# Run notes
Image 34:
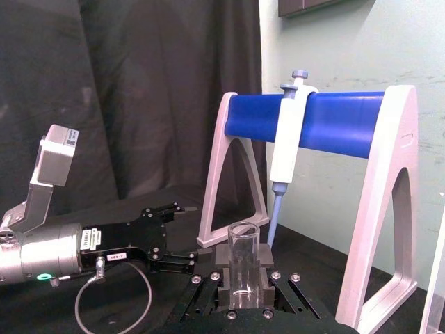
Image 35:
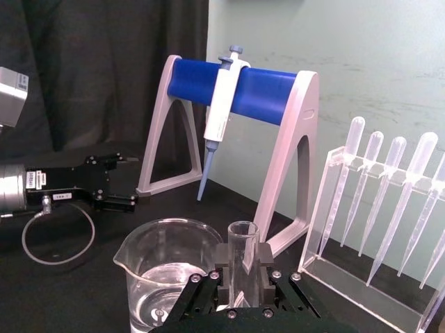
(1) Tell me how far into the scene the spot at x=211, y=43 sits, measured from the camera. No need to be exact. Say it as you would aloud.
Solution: ninety centimetres
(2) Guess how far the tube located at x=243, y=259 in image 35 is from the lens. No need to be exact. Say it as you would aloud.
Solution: fourteen centimetres
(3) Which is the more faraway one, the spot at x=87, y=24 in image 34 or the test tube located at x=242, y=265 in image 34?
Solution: the spot at x=87, y=24 in image 34
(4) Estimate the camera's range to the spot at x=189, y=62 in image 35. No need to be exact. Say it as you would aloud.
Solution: forty-eight centimetres
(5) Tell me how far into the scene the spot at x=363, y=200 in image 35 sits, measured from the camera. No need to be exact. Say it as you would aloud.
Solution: seventy-two centimetres
